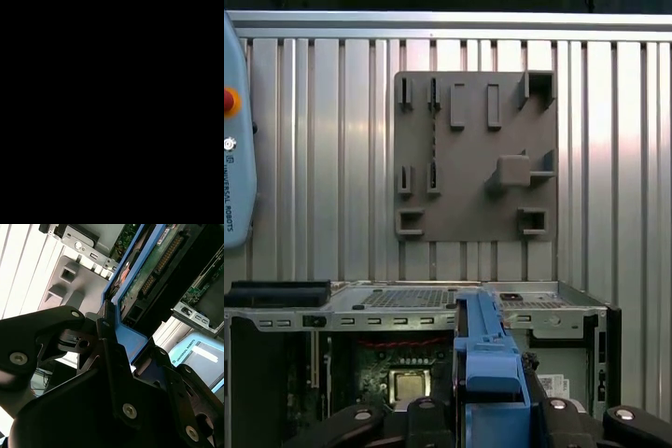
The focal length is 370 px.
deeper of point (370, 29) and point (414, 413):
Point (370, 29).
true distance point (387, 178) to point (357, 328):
8.8 inches.
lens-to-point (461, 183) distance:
18.5 inches.
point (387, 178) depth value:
18.9 inches.
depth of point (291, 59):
19.1 inches.
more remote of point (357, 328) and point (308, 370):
Point (308, 370).
